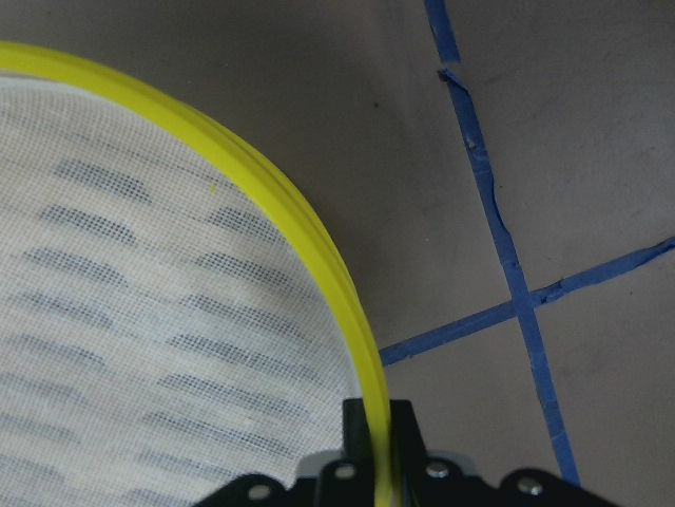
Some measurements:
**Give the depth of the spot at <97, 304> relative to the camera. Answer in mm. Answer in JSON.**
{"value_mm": 173}

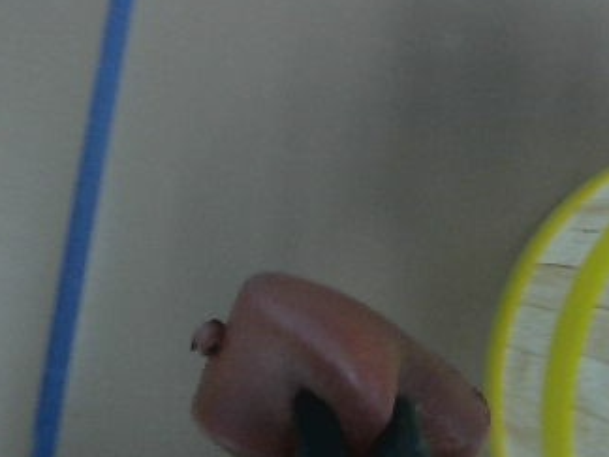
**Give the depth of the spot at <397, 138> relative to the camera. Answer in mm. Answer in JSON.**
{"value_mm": 377}

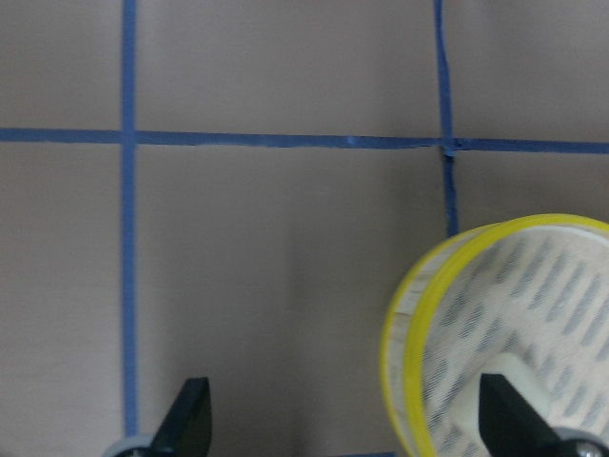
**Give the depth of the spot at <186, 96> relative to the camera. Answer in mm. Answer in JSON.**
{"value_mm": 335}

